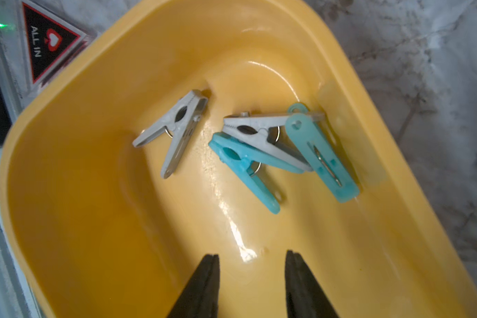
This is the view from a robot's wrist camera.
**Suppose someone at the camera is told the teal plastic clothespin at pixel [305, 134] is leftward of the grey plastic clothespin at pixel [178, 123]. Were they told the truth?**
no

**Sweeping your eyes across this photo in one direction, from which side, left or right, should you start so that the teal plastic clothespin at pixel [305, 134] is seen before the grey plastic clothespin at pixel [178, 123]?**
right

